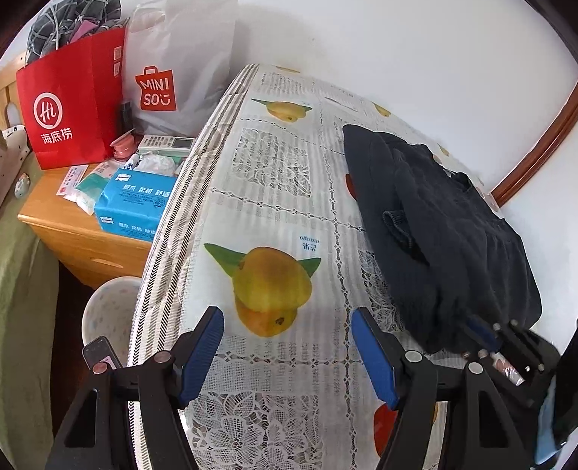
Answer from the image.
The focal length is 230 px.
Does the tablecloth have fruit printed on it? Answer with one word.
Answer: Yes
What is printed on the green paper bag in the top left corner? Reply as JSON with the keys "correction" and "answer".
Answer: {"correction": "The paper bag in the top left corner is red, not green.", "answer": "A white logo in a rounded square"}
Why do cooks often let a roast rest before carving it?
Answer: Resting helps the meat hold on to its juices when it is cut.
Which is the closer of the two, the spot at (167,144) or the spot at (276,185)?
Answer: the spot at (276,185)
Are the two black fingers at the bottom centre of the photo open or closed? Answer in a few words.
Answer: Open, with a wide gap
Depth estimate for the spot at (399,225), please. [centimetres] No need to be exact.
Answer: 19 centimeters
